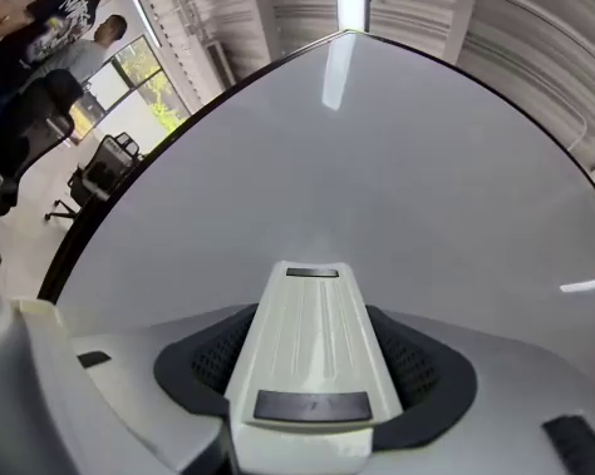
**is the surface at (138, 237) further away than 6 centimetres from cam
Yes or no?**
yes

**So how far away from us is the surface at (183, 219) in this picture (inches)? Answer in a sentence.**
From where the picture was taken, the surface at (183, 219) is about 6.1 inches away.

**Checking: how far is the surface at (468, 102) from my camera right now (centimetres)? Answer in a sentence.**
The surface at (468, 102) sits 16.6 centimetres from the camera.

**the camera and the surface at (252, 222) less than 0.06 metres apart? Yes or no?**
no

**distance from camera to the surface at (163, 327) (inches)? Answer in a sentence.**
The camera is separated from the surface at (163, 327) by 5.0 inches.

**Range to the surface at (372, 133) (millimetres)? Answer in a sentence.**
From the lens, the surface at (372, 133) is about 161 millimetres away.

